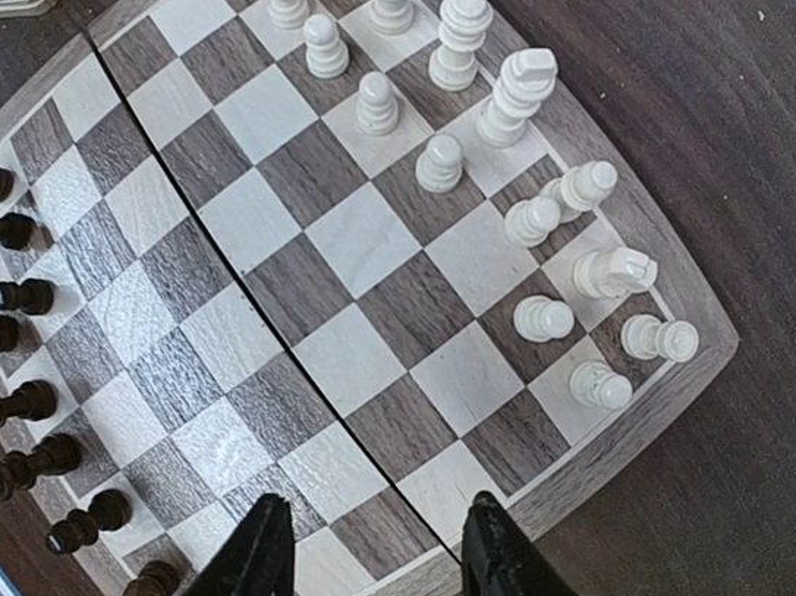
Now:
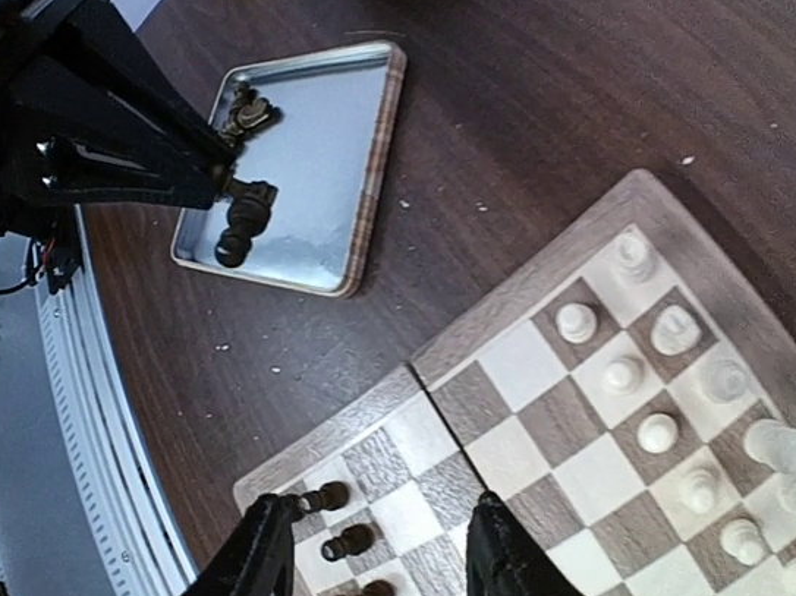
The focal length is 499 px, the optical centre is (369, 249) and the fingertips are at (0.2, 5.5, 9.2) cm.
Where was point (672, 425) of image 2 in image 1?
[343, 51]
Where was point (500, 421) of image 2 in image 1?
[164, 65]
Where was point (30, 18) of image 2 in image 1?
out of view
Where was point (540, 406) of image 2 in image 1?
[205, 46]
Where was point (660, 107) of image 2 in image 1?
out of view
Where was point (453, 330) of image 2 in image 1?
out of view
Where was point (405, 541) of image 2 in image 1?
[63, 219]
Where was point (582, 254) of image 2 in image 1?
out of view
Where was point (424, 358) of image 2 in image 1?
[99, 23]
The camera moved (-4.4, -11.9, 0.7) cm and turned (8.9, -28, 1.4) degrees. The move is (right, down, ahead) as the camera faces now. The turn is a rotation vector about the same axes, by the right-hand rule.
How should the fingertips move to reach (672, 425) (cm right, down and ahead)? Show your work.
In image 1: (343, 51)
Lens distortion: too large to triangulate
Depth by eye: about 16.3 cm
Right of the camera: about 11.9 cm
Down from the camera: about 6.9 cm
Offset = (right, down, depth) - fingertips = (11.9, 6.9, 16.3) - (0.2, 5.5, 9.2) = (11.7, 1.4, 7.1) cm
If I closed now, would that point be between the fingertips? no
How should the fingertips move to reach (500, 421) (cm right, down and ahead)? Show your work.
In image 1: (164, 65)
Lens distortion: too large to triangulate
Depth by eye: about 20.6 cm
Right of the camera: about 5.8 cm
Down from the camera: about 7.6 cm
Offset = (right, down, depth) - fingertips = (5.8, 7.6, 20.6) - (0.2, 5.5, 9.2) = (5.6, 2.1, 11.4) cm
If I closed now, would that point be between the fingertips? no
